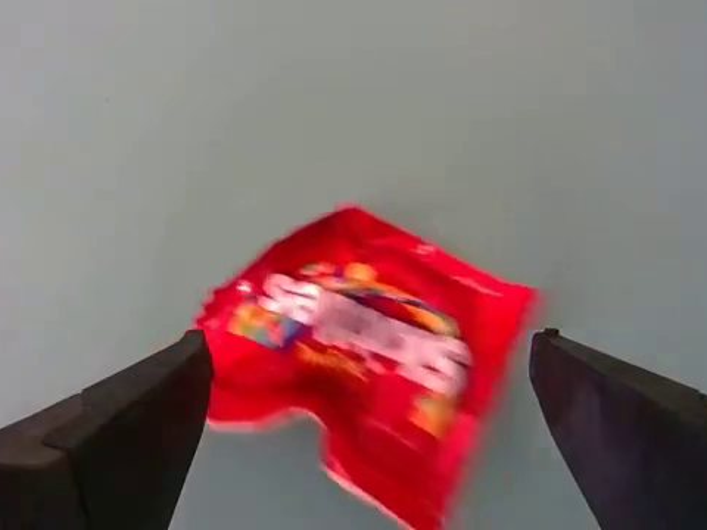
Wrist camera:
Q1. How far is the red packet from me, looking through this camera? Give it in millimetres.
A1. 122mm

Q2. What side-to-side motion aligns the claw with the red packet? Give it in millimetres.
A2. 2mm left

